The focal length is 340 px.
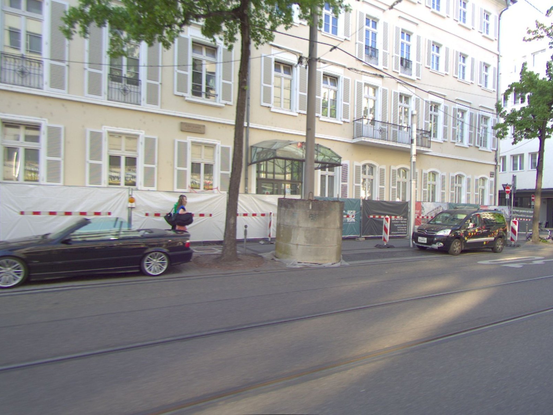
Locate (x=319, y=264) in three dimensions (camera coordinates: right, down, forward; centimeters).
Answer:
(124, 159, 977)

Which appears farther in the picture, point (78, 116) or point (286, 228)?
point (78, 116)

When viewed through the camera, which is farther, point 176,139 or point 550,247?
point 550,247

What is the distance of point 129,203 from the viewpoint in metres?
11.5

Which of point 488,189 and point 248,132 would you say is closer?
point 248,132

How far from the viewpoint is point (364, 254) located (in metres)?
11.8

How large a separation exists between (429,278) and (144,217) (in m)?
9.14

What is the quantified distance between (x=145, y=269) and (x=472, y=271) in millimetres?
7991

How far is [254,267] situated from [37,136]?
8391 mm

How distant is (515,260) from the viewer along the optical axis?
34.3ft

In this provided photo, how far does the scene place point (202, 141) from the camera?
45.5 feet

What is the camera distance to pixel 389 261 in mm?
10306

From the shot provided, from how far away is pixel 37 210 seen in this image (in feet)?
34.1

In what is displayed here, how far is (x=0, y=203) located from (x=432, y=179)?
21016 mm

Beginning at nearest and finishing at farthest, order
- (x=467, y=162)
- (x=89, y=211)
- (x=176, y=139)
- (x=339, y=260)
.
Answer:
(x=339, y=260), (x=89, y=211), (x=176, y=139), (x=467, y=162)

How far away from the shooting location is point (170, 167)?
13.1 metres

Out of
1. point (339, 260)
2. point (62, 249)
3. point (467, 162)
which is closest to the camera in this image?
point (62, 249)

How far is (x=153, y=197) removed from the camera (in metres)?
11.9

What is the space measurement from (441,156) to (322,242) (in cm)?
1474

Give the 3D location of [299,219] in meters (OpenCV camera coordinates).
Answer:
(0.70, 0.33, 10.16)

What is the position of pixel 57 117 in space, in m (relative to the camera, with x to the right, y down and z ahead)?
(-7.20, -2.85, 11.34)

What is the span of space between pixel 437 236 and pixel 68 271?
11.9 m

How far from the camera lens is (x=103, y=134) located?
12.0 metres
